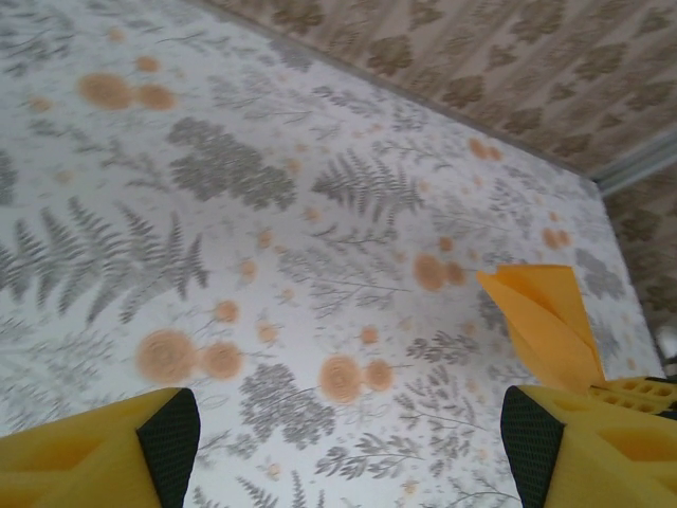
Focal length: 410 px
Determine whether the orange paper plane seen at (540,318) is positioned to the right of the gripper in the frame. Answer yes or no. Yes
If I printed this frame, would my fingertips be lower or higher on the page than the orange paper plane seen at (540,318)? The fingertips are lower in the frame.
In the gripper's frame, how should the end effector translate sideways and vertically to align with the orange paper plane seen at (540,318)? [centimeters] You'd move 15.1 cm right and 11.1 cm down.
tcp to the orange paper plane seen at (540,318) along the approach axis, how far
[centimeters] 19.6 cm along the approach axis.
